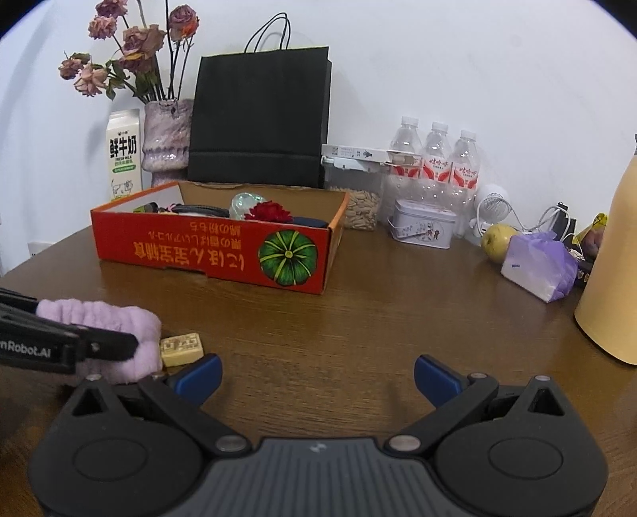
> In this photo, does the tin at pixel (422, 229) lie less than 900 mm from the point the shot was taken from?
yes
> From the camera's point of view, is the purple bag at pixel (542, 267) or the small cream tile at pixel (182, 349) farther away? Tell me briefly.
I think the purple bag.
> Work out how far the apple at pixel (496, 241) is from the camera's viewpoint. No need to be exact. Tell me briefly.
About 418 mm.
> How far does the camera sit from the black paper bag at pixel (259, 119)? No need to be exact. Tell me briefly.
Around 443 mm.
